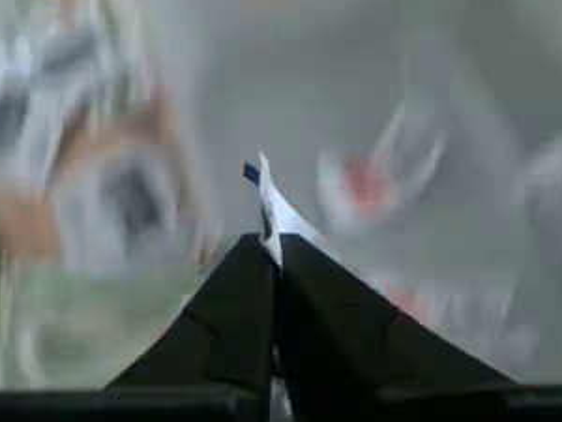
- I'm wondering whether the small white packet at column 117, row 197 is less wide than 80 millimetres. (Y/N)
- Y
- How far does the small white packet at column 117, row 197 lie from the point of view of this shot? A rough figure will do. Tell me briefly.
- That's 266 millimetres.
